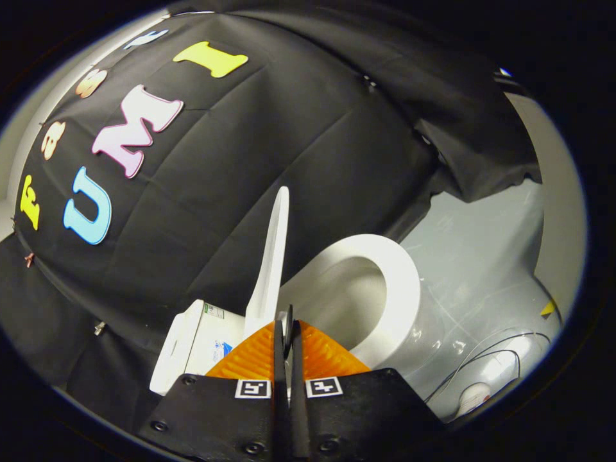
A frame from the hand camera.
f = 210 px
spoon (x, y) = no spoon in view
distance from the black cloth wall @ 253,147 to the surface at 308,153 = 19 centimetres
